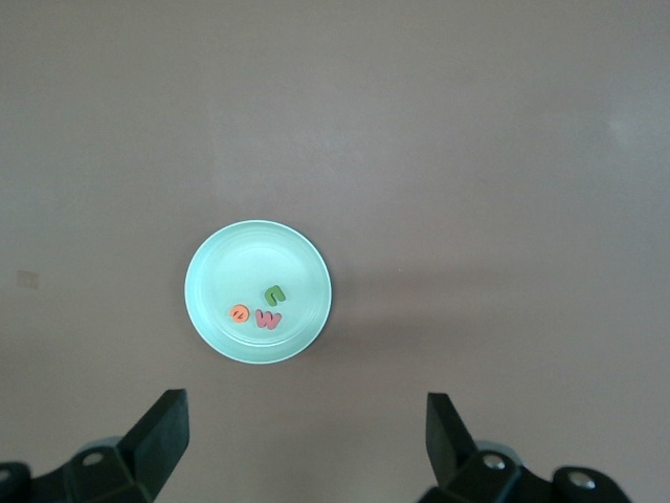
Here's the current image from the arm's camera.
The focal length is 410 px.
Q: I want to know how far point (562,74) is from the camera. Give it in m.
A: ~0.537 m
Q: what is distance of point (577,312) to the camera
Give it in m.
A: ~0.571 m
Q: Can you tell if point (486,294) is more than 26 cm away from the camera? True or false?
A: true
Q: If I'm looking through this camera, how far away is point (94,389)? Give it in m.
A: ~0.589 m
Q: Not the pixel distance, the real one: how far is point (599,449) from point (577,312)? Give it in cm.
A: ~20.9 cm
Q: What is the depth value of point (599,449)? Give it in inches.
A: ~23.2 in
